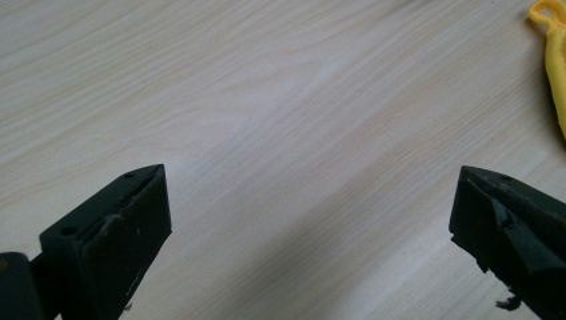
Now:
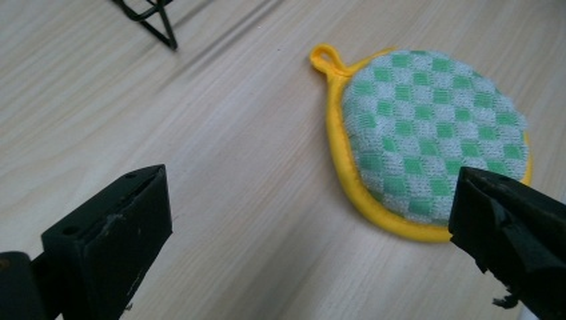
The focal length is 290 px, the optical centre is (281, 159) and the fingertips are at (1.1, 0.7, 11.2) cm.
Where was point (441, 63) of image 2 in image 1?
out of view
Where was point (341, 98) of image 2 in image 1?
[564, 46]
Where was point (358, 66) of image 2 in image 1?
out of view
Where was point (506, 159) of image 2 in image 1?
out of view
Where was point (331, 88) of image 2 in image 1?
[554, 38]
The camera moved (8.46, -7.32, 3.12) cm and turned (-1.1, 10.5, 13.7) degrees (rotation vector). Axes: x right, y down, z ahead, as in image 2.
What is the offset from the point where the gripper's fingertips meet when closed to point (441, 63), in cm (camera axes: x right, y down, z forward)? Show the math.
In image 1: out of view, so can't triangulate
Depth by eye ≈ 17.3 cm
Right of the camera = (x - centre x) · depth / focal length = (441 - 281) · 17.3 / 290 = 9.5 cm
Down from the camera = (y - centre y) · depth / focal length = (63 - 159) · 17.3 / 290 = -5.7 cm
From the fingertips = (right, down, depth) - fingertips = (9.5, -5.7, 17.3) - (1.1, 0.7, 11.2) = (8.4, -6.4, 6.1) cm
If I closed now, would that point be between the fingertips? no
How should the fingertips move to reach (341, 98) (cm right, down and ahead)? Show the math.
In image 1: (564, 46)
Lens distortion: small
Without the rotation = (564, 46) rotated by (1.1, -10.5, -13.7) degrees = (448, 5)
Parallax in x = 448 - 341 = 107 px
Pixels from centre = 448 - 281 = 167 px
Depth = (focal length · move right - pixels from centre · move ahead) / parallax = (290 · 8.46 - 167 · 3.12) / 107 = (2453.4 - 521.04) / 107 = 1932.36 / 107 = 18.1 cm
Right of the camera = (x - centre x) · depth / focal length = (341 - 281) · 18.1 / 290 = 3.7 cm
Down from the camera = (y - centre y) · depth / focal length = (98 - 159) · 18.1 / 290 = -3.8 cm
From the fingertips = (right, down, depth) - fingertips = (3.7, -3.8, 18.1) - (1.1, 0.7, 11.2) = (2.6, -4.5, 6.9) cm
If I closed now, would that point be between the fingertips? no
